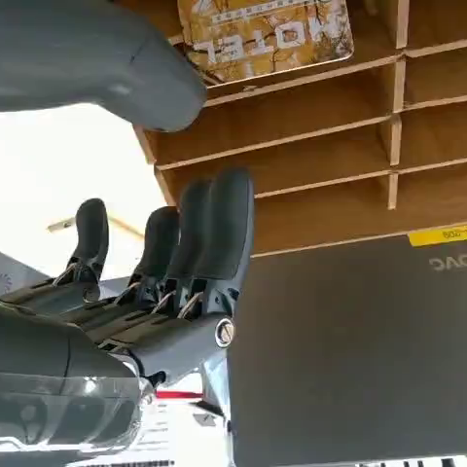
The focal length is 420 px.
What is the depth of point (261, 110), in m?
0.187
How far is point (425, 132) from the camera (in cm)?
18.9
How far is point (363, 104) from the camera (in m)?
0.176
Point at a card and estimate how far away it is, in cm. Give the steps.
Pixel: (266, 33)
Edges: (184, 41), (352, 41)
Span in pixels = 352 - 184 = 168 px
True span ~ 5.6 cm
Depth = focal length * true span / span in pixels = 420 * 5.6 / 168 = 14.0 cm
